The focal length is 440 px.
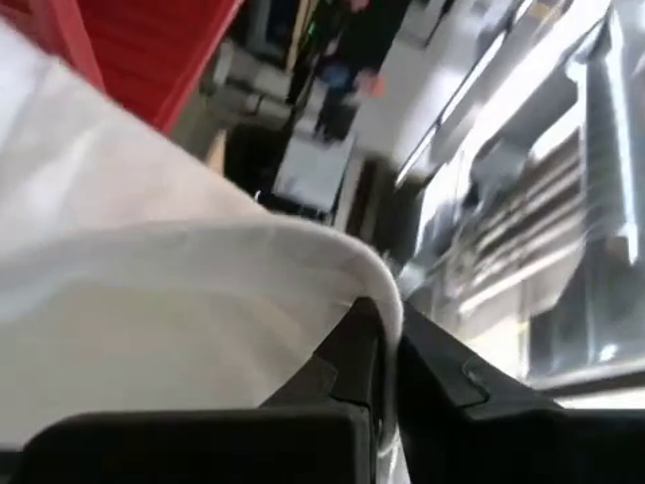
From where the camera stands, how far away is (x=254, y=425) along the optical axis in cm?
3.5

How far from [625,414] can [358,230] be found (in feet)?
16.31

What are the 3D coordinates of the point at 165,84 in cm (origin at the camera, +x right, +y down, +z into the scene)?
(-17.4, -17.6, 49.2)

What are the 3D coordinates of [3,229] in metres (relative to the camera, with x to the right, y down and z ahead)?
(-0.101, -0.004, 0.142)

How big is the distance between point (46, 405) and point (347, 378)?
0.12 meters

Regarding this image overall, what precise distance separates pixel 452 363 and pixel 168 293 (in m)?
0.10

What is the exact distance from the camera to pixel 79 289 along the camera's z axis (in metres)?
0.14

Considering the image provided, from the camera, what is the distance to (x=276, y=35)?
3523 mm

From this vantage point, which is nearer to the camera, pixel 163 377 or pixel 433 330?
pixel 433 330

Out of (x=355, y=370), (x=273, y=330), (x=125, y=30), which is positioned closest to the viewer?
(x=355, y=370)

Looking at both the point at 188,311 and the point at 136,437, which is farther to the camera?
the point at 188,311

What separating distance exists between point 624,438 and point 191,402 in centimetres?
13.1

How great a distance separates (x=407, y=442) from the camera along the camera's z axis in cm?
8.2

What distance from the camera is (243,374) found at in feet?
0.45

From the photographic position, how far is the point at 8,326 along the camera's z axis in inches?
5.58

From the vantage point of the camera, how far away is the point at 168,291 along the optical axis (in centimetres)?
14.2

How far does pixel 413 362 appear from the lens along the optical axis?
7.6cm
